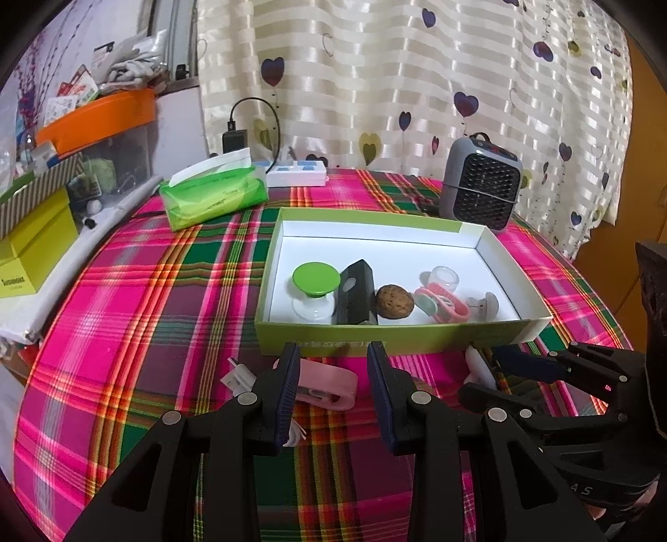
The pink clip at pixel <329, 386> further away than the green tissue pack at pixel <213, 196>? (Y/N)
N
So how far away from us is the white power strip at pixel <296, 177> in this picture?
38.7 centimetres
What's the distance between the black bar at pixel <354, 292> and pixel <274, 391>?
10.9 centimetres
